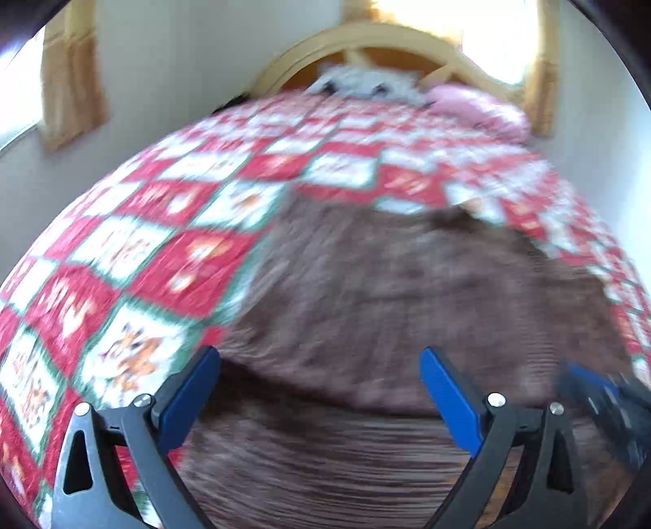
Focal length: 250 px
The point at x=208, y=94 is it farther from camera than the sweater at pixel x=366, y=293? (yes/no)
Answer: Yes.
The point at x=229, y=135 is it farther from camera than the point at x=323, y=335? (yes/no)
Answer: Yes.
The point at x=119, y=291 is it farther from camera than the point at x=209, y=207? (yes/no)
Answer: No.
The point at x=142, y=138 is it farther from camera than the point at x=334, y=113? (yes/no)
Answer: Yes.
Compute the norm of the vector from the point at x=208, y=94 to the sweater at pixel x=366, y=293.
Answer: 1993 mm
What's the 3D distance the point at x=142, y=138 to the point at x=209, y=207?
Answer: Around 1364 mm, point to point.
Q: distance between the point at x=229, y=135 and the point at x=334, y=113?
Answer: It's about 356 mm.
